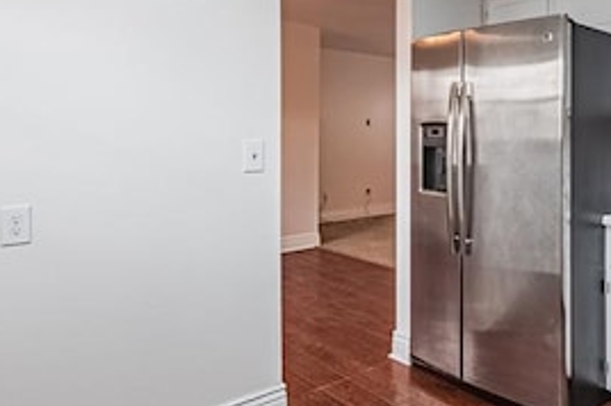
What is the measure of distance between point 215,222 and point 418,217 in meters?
1.13

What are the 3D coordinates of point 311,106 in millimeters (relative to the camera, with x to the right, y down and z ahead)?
(129, -1212, 6594)

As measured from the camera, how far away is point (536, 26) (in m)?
2.25

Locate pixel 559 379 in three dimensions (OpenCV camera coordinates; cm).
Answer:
(115, 78, 236)

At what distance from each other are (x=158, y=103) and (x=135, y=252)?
0.59 meters

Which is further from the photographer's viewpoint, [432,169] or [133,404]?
[432,169]

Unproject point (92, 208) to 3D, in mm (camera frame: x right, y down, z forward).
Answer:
(-758, 3, 2174)

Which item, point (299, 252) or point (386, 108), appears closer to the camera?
point (299, 252)

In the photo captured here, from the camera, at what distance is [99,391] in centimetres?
227

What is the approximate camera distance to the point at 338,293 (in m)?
4.70

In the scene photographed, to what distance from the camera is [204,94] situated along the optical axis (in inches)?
92.6

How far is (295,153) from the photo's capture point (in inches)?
259

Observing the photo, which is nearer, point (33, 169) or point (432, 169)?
point (33, 169)

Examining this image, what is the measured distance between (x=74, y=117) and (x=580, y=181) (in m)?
2.11

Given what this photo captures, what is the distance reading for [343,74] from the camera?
787 cm

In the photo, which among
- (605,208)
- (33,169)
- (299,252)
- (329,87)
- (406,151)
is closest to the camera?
(33,169)

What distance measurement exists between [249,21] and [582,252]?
1850mm

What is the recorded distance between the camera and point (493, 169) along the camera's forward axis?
253 cm

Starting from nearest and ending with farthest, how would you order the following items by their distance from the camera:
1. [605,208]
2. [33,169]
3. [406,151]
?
[33,169], [605,208], [406,151]

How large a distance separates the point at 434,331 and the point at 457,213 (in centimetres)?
68

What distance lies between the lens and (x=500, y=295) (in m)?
2.58

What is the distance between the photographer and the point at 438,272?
2.88 m

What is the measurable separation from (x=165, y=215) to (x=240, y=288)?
1.58 feet
